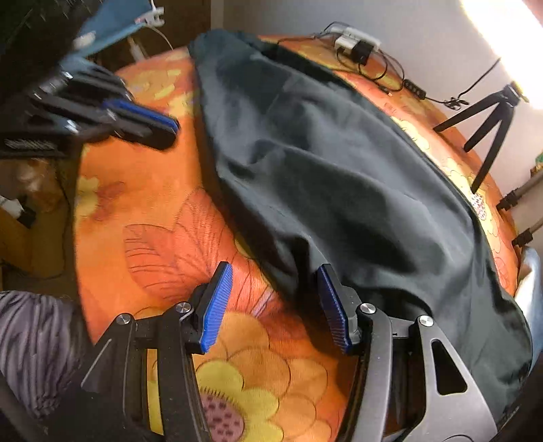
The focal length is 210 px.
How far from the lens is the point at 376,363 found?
0.047m

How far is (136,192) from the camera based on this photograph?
5.73 inches

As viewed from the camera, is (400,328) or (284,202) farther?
(284,202)

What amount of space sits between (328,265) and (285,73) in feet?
0.662

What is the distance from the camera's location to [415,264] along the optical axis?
0.372ft

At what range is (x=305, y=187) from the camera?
14.1cm

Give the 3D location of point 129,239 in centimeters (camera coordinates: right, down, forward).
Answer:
(-10.6, 1.8, 13.1)

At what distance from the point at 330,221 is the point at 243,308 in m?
0.080

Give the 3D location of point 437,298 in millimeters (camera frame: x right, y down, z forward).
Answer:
(119, 58, 105)

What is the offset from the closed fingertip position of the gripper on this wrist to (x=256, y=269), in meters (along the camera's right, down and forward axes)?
(-0.010, -0.002, 0.004)

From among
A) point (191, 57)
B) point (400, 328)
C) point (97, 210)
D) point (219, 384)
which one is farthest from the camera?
point (191, 57)

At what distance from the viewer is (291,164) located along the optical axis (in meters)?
0.146

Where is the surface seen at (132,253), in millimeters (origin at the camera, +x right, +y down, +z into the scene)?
(-101, 27, 127)

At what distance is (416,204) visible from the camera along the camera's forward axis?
0.404 ft

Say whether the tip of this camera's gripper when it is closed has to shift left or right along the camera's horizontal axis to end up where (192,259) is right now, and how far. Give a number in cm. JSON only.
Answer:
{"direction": "left", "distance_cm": 5.4}

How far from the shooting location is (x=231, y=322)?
11.9 centimetres

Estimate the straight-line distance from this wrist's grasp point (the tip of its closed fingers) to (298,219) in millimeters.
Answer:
39

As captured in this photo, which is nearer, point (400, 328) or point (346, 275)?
point (400, 328)

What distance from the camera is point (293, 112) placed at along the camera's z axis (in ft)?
0.581

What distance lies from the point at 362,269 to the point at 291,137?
0.119 m

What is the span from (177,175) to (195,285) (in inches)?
3.43

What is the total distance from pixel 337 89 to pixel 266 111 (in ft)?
0.365

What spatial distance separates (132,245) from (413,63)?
1.945ft

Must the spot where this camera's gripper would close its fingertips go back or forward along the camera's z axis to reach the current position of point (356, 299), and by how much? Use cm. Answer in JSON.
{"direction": "back", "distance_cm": 4.6}

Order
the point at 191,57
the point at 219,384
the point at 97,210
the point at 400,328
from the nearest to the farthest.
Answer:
the point at 400,328 → the point at 219,384 → the point at 97,210 → the point at 191,57

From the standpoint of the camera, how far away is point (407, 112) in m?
0.247
